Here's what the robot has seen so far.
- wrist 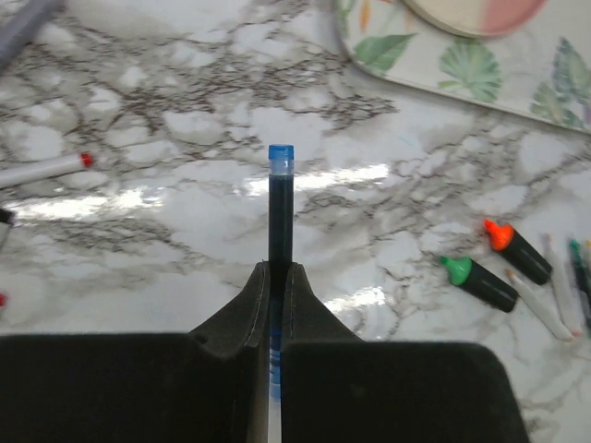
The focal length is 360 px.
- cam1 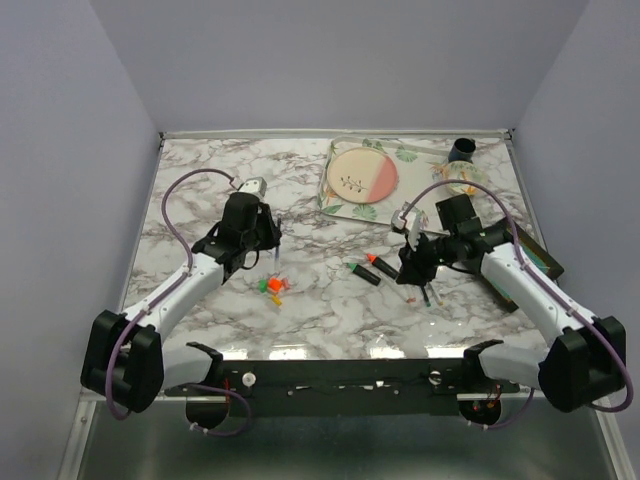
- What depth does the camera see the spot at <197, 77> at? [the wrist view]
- The camera is separated from the spot at <197, 77> by 24.6 centimeters.
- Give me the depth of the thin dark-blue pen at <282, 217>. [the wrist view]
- From the lens, the thin dark-blue pen at <282, 217> is about 13.5 centimeters away.
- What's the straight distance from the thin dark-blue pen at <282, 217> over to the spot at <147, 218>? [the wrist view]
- In the real scene, the thin dark-blue pen at <282, 217> and the spot at <147, 218> are separated by 13.7 centimeters, point to point.
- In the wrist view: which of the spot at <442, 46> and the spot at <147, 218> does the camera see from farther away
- Of the spot at <442, 46> and the spot at <147, 218>, the more remote from the camera is the spot at <442, 46>.
